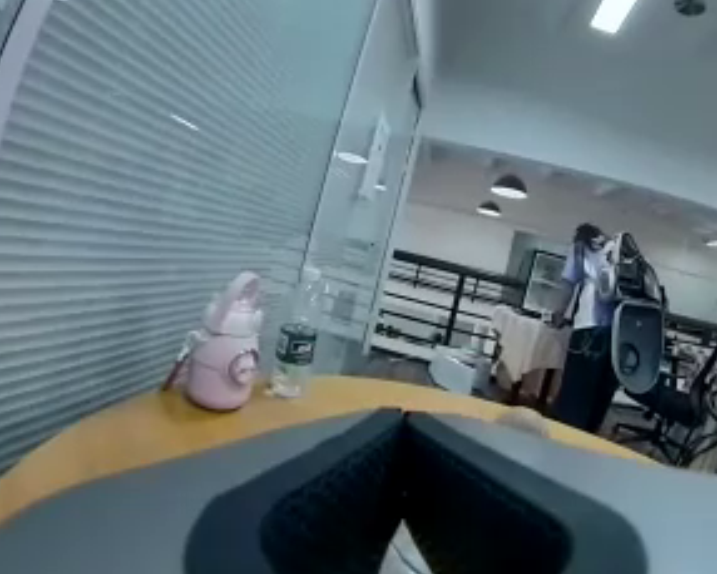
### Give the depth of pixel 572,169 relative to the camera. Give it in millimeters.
Looks like 2980 millimeters.

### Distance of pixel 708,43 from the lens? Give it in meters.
Pixel 708,43 sits about 2.161 meters away.

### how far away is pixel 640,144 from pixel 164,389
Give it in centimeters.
Estimated: 396.9 centimeters.

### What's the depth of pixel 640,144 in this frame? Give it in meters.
The depth is 2.806 meters.

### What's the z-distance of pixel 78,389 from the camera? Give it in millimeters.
About 536 millimeters from the camera.

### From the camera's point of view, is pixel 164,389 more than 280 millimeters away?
Yes

